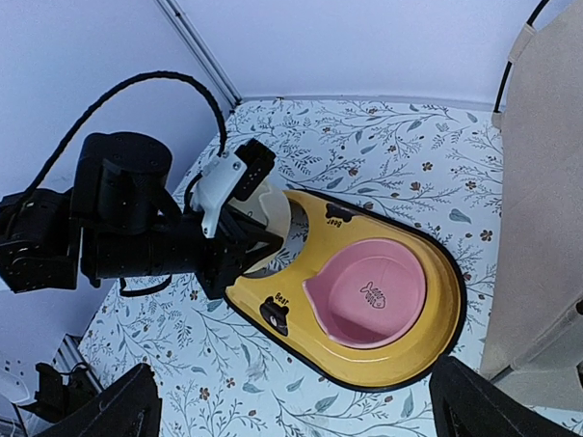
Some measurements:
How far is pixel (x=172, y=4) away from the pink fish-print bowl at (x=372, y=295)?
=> 73.3 centimetres
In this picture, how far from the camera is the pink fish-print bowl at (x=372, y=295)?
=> 36.6 centimetres
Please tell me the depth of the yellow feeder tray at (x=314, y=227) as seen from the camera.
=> 42.5 centimetres
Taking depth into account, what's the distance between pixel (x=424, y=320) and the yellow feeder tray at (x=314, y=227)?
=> 18.5 centimetres
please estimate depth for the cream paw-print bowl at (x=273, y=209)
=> 38.1 centimetres
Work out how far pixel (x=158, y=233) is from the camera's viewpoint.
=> 26.5 centimetres
